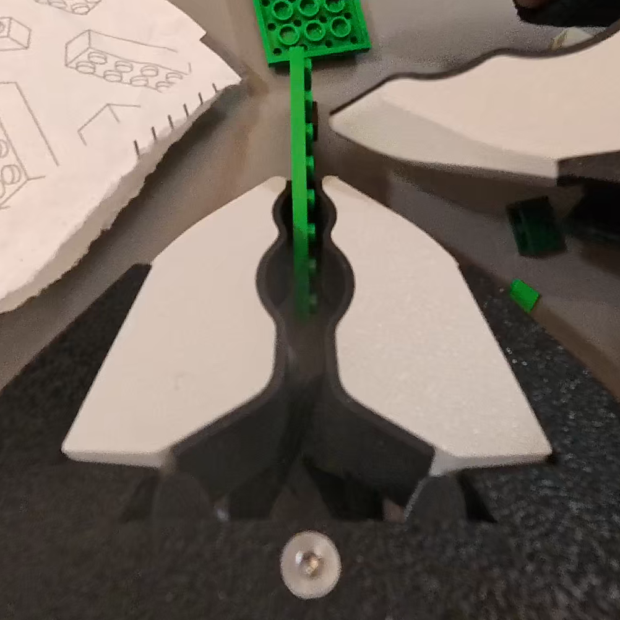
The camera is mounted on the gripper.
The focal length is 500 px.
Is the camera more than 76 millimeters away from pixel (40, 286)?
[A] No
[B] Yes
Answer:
B
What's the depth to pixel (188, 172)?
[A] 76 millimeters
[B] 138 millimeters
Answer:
B
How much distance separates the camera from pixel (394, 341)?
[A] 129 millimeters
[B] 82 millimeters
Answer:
B
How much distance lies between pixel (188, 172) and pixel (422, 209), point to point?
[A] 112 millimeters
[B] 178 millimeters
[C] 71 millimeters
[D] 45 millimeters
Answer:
C
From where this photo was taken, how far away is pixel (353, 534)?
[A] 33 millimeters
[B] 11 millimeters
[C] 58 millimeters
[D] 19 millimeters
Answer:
C
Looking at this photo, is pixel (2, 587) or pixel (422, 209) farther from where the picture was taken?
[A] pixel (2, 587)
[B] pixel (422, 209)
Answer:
B
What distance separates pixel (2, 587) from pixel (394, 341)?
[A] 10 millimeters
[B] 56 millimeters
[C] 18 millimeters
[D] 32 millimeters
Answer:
B
